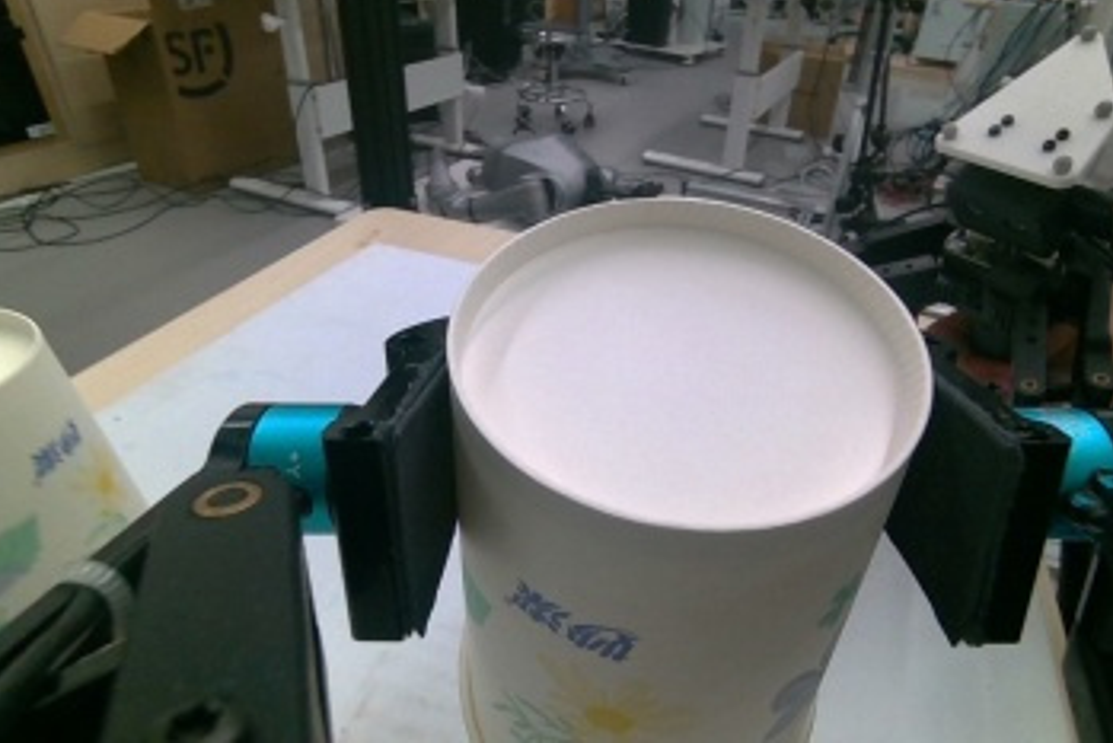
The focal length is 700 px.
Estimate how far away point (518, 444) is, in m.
0.08
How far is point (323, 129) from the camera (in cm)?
206.1
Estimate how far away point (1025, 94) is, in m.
0.25
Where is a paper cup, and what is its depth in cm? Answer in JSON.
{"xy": [690, 358], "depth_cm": 8.8}
